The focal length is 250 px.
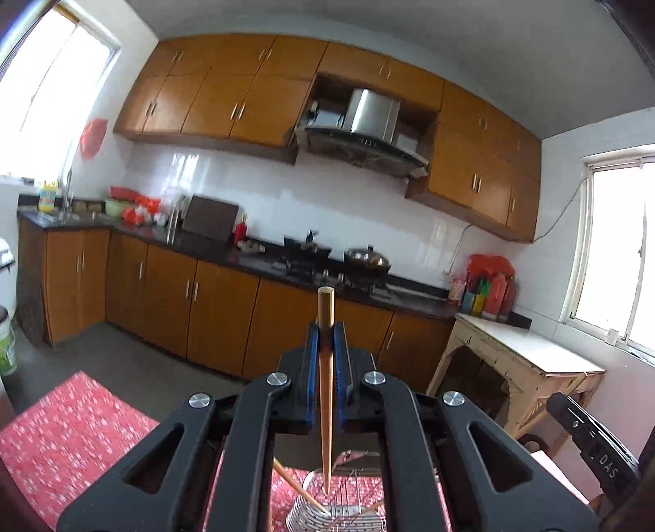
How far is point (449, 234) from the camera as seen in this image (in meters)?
1.88

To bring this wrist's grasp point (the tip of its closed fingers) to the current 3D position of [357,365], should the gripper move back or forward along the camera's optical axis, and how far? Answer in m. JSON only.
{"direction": "back", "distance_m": 0.043}

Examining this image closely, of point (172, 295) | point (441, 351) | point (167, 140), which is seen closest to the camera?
point (172, 295)

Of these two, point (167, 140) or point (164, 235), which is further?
point (167, 140)

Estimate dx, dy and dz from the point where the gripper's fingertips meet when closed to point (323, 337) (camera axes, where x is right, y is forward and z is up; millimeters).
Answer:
(-1, -14, 1)

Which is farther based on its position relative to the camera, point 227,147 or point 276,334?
point 227,147

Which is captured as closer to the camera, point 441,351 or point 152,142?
point 441,351

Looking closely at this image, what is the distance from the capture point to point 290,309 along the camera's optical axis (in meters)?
1.32

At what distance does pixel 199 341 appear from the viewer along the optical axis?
1.33m

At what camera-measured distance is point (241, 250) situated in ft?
5.22

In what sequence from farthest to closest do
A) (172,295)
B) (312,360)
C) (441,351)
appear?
1. (441,351)
2. (172,295)
3. (312,360)

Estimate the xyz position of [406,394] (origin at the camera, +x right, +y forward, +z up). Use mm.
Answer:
(24, 68, -40)

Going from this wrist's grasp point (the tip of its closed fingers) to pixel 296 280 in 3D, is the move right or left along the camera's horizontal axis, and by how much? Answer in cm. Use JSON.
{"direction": "left", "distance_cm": 16.0}

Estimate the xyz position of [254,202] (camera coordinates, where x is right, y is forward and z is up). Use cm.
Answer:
(-53.7, 179.4, 47.5)

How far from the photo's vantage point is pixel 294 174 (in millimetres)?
1783

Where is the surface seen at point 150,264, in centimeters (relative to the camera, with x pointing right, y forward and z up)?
(-105.4, 124.8, 1.1)

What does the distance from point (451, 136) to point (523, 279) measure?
4.177 feet

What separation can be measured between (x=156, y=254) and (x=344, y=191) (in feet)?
4.43

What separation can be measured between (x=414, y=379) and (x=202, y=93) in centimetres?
240.1

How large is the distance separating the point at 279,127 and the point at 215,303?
1.11 metres

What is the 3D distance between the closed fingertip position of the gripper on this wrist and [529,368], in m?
0.99

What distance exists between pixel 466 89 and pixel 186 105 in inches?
82.21

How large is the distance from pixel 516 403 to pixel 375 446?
796 mm

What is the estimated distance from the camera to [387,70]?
1.34 metres

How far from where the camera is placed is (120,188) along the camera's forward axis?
1408mm

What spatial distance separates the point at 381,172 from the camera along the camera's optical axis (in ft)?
5.85

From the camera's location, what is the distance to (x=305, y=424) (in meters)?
0.06
